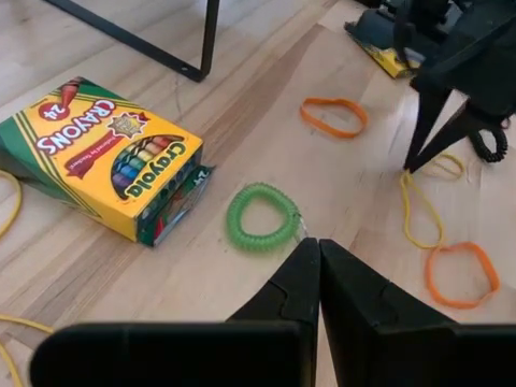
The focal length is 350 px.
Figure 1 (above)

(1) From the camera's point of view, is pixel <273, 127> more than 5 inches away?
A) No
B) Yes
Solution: B)
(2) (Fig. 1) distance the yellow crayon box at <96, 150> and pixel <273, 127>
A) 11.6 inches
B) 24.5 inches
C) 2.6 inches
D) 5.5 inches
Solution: D)
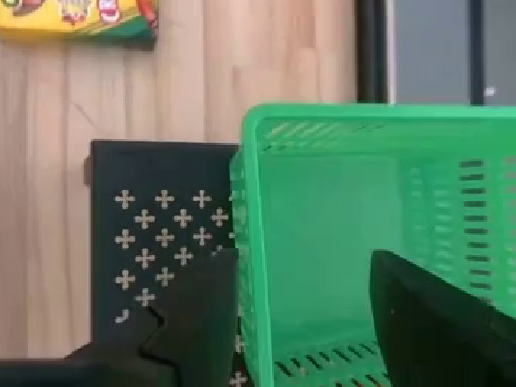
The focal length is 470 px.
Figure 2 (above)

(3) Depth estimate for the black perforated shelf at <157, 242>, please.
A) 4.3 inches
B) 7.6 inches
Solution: B)
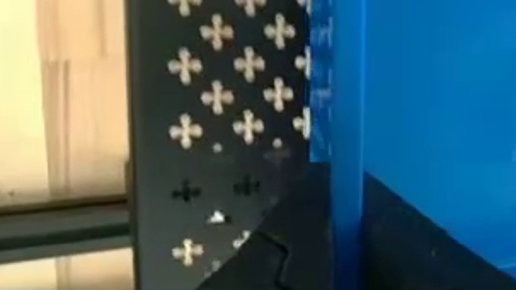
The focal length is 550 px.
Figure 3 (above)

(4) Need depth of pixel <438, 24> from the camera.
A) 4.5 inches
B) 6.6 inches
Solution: B)
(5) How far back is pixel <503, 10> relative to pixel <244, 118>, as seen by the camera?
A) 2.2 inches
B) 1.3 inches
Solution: B)
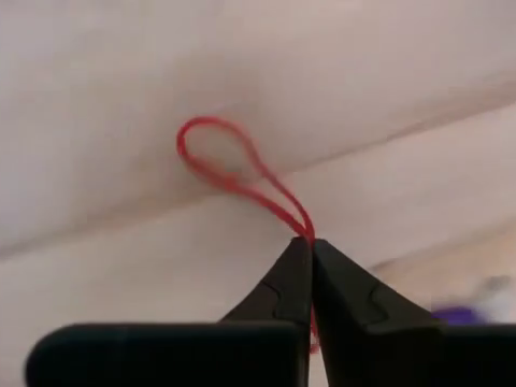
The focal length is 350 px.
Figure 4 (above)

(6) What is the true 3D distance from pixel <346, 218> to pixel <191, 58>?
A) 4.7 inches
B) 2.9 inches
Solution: B)
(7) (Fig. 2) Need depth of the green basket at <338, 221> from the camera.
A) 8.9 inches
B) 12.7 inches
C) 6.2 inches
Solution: A)
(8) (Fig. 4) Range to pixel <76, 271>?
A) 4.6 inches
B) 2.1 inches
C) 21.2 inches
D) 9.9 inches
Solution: A)
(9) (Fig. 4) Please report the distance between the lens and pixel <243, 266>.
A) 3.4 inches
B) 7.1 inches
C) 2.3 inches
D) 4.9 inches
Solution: D)
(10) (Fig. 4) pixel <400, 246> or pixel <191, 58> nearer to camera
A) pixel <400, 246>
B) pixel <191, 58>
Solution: B)
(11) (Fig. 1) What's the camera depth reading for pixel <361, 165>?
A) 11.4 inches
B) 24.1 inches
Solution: A)
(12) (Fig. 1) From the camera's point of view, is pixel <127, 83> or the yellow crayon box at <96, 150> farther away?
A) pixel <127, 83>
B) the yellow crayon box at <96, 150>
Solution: A)
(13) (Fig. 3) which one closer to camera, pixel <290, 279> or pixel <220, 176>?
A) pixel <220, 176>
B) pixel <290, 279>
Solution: B)
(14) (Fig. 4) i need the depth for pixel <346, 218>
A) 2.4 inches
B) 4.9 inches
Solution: B)
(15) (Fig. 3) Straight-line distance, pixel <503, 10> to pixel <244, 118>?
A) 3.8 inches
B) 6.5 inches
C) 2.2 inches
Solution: A)
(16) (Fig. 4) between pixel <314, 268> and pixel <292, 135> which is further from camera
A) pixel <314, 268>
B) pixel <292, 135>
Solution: B)
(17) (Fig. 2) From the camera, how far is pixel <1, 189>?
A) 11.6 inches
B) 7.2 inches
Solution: A)
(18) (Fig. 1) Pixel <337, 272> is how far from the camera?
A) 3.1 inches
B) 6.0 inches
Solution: A)
